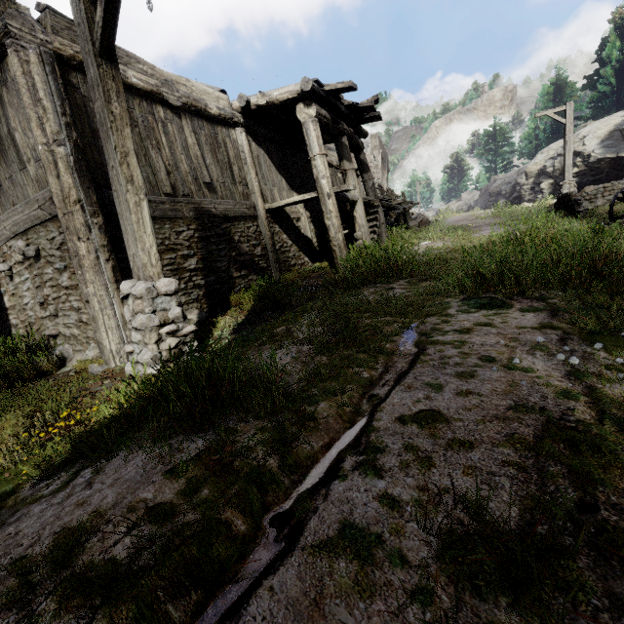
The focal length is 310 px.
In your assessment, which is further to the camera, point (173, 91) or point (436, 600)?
point (173, 91)

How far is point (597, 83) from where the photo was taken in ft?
88.2

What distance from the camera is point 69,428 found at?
10.5 feet

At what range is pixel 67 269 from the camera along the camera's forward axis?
5.04 m

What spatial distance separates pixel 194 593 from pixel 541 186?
28.6 metres

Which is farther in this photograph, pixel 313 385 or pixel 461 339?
pixel 461 339

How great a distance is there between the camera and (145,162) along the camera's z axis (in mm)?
6070

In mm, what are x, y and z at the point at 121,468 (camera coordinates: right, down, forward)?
(-1354, 1112, 2217)

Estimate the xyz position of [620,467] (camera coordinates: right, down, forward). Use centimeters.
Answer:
(149, 75, 151)

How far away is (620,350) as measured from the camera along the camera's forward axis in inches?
93.8

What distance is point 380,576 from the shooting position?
126 cm

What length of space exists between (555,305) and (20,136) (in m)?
7.84

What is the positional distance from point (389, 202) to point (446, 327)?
12031 millimetres

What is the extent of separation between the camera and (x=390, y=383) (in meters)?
2.66

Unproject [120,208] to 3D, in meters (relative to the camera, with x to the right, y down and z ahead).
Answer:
(-2.48, -1.34, 4.04)

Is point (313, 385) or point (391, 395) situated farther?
point (313, 385)

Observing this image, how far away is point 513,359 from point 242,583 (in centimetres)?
247

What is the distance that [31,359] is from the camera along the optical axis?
5270 millimetres

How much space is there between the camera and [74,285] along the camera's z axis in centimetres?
502

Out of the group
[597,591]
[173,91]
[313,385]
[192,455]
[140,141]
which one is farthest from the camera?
[173,91]

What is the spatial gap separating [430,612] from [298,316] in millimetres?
4093

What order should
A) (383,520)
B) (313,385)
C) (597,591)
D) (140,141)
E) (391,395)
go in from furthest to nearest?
(140,141)
(313,385)
(391,395)
(383,520)
(597,591)

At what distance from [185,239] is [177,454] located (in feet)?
17.4
